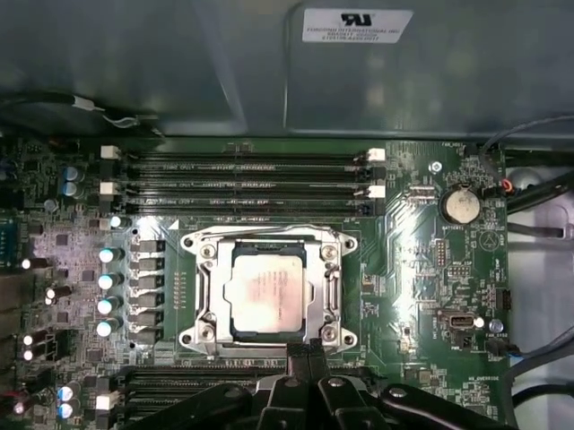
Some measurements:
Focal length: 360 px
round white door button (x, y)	Not found
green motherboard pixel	421,270
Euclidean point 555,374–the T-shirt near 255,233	Not in the image
